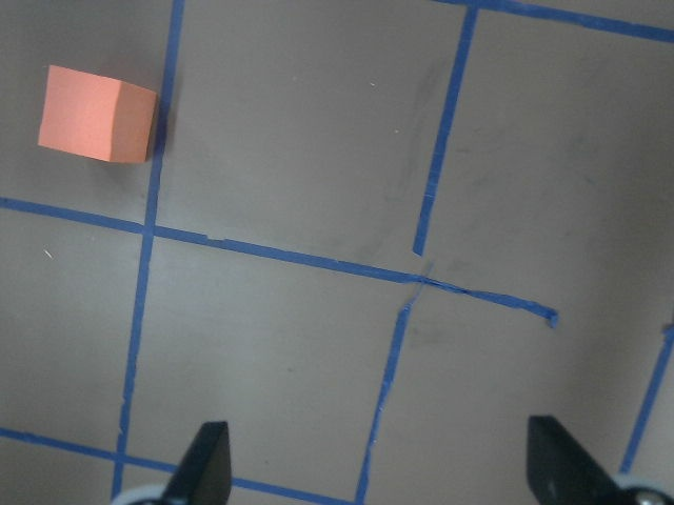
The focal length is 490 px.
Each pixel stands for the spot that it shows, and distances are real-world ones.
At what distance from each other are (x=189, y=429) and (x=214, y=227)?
0.205m

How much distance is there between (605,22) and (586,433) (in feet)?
1.188

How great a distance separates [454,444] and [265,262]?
25.0cm

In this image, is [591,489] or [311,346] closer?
[591,489]

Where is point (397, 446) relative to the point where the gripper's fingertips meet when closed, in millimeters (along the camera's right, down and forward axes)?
(45, 128, 311)

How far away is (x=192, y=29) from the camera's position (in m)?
0.414

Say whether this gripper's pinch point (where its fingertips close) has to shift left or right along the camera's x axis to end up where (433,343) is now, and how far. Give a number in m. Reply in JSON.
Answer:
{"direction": "right", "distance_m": 0.075}

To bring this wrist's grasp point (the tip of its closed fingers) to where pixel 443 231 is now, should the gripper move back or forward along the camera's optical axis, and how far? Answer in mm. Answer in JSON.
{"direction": "forward", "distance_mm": 271}

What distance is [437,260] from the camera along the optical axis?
0.436 metres

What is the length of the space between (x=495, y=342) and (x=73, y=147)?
391mm

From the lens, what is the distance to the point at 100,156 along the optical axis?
1.241ft

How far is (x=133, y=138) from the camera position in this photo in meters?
0.407

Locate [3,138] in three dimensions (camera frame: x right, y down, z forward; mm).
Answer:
(-304, -106, 442)

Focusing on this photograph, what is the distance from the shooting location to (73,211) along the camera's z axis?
0.449m

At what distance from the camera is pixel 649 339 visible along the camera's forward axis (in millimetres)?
437

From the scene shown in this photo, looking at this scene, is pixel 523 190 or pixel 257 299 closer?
pixel 523 190

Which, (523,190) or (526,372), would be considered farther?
(526,372)

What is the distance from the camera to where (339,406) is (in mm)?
468

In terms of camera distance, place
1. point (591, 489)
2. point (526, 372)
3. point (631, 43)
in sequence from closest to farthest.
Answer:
point (591, 489), point (631, 43), point (526, 372)

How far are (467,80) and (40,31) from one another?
0.370 m

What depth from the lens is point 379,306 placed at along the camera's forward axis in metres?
0.447

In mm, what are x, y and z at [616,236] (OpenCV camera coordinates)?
(241, -16, 422)

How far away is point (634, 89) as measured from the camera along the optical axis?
0.399 m

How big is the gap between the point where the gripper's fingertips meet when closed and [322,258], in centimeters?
28.8

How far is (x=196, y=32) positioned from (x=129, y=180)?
5.61 inches

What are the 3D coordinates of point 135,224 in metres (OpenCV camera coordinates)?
(-0.186, -0.027, 0.448)

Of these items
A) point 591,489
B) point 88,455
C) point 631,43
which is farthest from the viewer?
point 88,455
